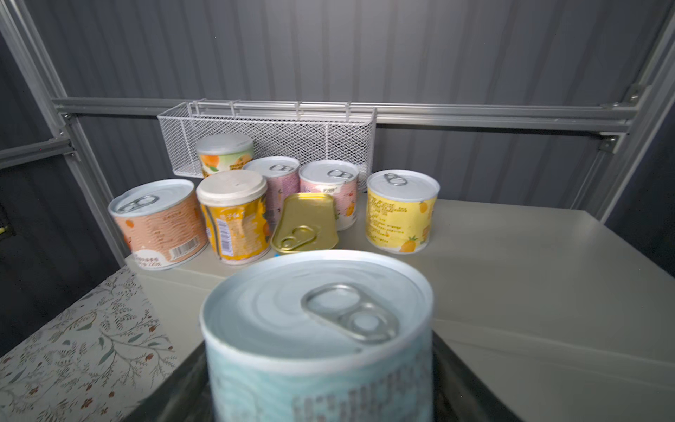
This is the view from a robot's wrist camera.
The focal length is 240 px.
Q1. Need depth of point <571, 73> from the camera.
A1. It's roughly 14.1 inches from the lens.

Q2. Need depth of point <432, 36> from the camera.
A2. It's roughly 14.9 inches from the lens.

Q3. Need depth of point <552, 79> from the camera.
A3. It's roughly 14.4 inches from the lens.

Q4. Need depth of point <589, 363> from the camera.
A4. It's roughly 6.6 inches from the lens.

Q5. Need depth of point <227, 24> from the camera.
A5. It's roughly 17.4 inches from the lens.

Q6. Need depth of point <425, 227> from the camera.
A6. It's roughly 9.7 inches from the lens.

